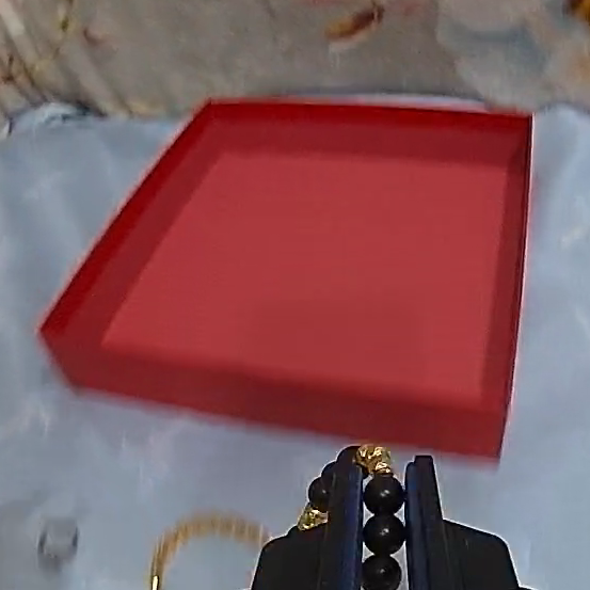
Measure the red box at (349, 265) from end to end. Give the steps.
Actual size: about 25.2 cm
Endpoints: (103, 234), (521, 288)
Apparent size = sqrt((521 - 103)^2 + (288 - 234)^2) = 421 px
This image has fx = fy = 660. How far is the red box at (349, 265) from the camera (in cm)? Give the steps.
Depth = focal length * actual size / apparent size = 660 * 25.2 / 421 = 39.5 cm
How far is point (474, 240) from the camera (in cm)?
41.1
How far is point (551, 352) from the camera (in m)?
0.357
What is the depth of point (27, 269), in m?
0.421
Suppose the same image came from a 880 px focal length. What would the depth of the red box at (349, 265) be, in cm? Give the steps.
Depth = focal length * actual size / apparent size = 880 * 25.2 / 421 = 52.7 cm
